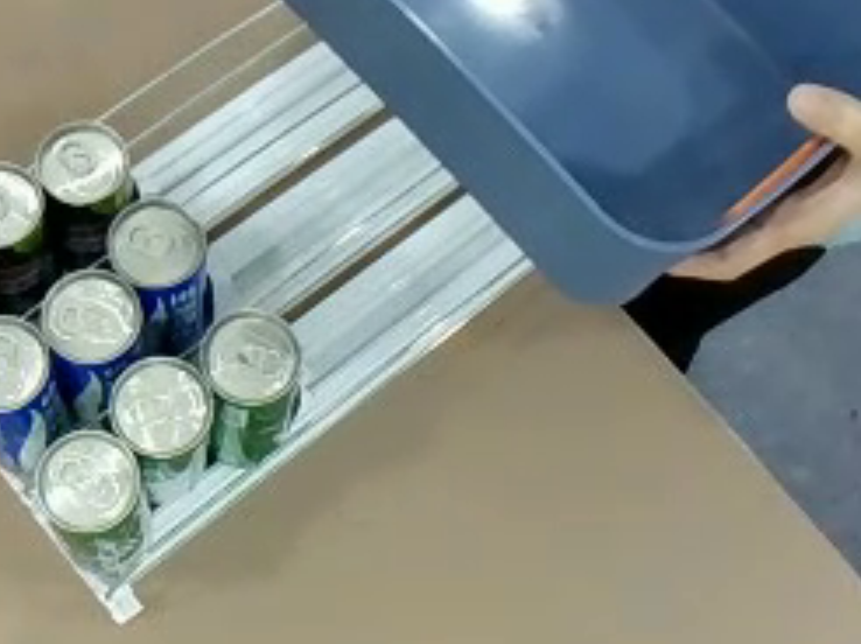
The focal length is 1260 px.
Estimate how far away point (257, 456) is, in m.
0.733
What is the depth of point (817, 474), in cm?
175.8
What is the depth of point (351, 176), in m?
0.821
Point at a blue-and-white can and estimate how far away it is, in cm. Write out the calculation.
Pixel: (92, 316)
Opposite edges: (50, 350), (138, 350)
Size in pixels = 138 - 50 = 88 px
Real size ≈ 4.4 cm
Depth = focal length * real size / size in pixels = 1260 * 4.4 / 88 = 63.0 cm
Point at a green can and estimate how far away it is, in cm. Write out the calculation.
Pixel: (253, 362)
Opposite edges: (211, 388), (299, 388)
Size in pixels = 299 - 211 = 88 px
Real size ≈ 4.4 cm
Depth = focal length * real size / size in pixels = 1260 * 4.4 / 88 = 63.0 cm
